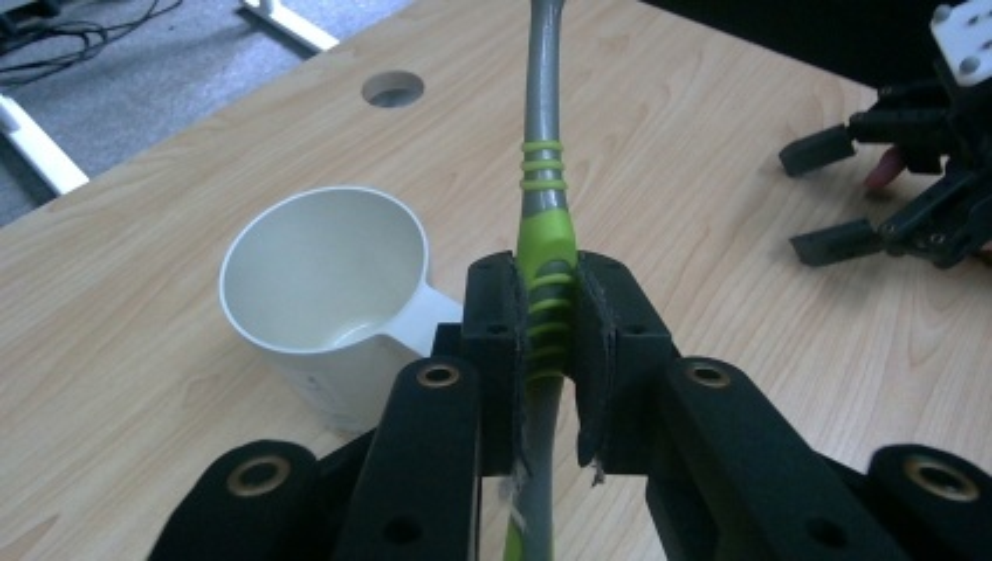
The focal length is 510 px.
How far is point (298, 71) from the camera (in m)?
0.416
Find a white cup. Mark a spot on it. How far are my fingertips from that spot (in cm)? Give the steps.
Where the fingertips would meet: pixel (542, 310), depth ≈ 11.2 cm
White cup: pixel (319, 281), depth ≈ 23.1 cm
Ahead = object depth - fingertip depth = 23.1 - 11.2 = 11.9 cm
Right of the fingertips ≈ -9.0 cm
Down from the fingertips ≈ -0.6 cm
Total distance = √(ahead² + right² + down²) = √(11.9² + (-9.0)² + (-0.6)²) = 14.9 cm
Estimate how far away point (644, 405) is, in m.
0.080
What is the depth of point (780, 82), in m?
0.413
